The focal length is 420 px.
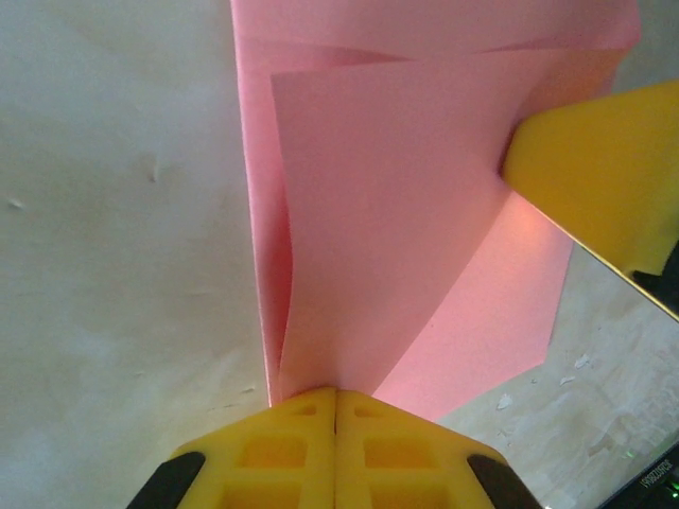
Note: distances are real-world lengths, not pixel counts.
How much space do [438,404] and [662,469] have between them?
1.037 feet

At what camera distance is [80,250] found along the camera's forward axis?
5.6 cm

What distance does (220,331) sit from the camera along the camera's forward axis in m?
0.072

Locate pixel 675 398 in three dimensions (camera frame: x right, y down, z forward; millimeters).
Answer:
(225, 92, 271)

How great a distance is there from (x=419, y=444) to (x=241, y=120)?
0.193 ft

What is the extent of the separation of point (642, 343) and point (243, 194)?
211mm

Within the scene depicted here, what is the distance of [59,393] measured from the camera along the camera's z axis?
0.202 ft

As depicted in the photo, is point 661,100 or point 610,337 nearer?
point 661,100

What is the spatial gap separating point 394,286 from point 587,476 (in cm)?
22.4

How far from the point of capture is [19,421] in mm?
60

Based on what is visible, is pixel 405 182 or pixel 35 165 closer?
pixel 35 165

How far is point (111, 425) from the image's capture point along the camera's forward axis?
68 millimetres

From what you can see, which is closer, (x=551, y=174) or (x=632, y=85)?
(x=551, y=174)

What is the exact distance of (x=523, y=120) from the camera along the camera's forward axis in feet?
0.296

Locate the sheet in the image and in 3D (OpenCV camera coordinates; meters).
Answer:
(403, 212), at (0.014, -0.009, 0.083)

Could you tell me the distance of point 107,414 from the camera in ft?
0.220

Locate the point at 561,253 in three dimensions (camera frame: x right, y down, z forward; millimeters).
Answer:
(68, -1, 123)

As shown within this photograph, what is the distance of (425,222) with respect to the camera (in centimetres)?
8.7
